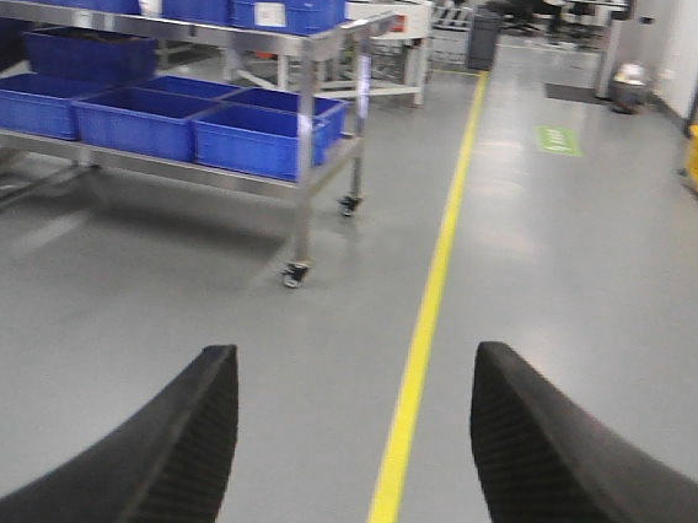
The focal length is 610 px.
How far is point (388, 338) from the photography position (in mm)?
1995

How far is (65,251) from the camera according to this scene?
7.683ft

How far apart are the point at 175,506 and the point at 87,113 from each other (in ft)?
7.901

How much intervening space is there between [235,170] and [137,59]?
86.8 centimetres

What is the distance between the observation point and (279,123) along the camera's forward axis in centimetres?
233.7

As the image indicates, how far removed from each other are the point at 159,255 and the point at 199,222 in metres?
0.339

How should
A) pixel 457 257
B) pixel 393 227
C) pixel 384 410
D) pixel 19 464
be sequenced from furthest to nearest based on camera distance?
pixel 393 227 → pixel 457 257 → pixel 384 410 → pixel 19 464

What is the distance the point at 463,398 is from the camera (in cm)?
176.3

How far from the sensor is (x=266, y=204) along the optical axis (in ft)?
9.453

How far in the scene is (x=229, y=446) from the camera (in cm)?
11.3

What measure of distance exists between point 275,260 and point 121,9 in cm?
104.0

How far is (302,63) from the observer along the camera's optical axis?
1.825 metres

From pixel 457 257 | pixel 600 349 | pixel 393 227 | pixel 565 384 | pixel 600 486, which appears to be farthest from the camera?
pixel 393 227

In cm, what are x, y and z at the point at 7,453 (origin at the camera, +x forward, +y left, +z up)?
(145.5, 79.5, -44.8)

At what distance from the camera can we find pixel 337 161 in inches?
92.23

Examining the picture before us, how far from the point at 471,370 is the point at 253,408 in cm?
67.3

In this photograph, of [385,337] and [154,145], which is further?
[154,145]

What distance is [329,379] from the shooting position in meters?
1.783

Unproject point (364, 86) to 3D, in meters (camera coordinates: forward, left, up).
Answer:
(2.516, -0.064, 0.734)

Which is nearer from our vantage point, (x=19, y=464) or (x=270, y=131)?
(x=19, y=464)

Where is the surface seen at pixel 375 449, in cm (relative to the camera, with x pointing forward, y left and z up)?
(155.6, -6.7, -47.5)

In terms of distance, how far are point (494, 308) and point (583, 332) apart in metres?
0.306

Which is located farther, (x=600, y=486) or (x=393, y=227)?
(x=393, y=227)
